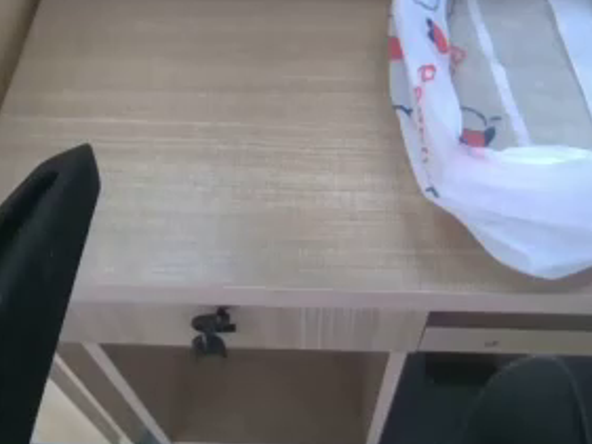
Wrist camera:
Question: what depth is the surface at (517, 222) at
(Unit: millimetres) No need to be exact. Just the number.
Answer: 395

Question: Is the surface at (26, 249) at less than 70 mm from the camera?
Answer: No.

Question: Let me know the depth of the surface at (485, 194). (Unit: millimetres) No need to be exact. Just the number.
Answer: 389

Question: camera to the surface at (388, 295) distance pls
(Unit: millimetres) No need to be exact. Just the number.
Answer: 436

Question: How far is the surface at (500, 280) from where the picture was taken (millimetres)? No need to be exact. Just the number.
Answer: 438

Question: Which of the surface at (413, 386) and the surface at (110, 156) is at the front, depth-wise?
Answer: surface at (110, 156)

Question: Not the pixel distance, the real one: how far is the surface at (517, 222) from the surface at (388, 295) (millimetres)? No need to be exact. Just the number.
Answer: 90

Question: What's the straight distance from the surface at (26, 249) over to the surface at (500, 280) (millimetres)? No need to be exact. Just the number.
Answer: 377

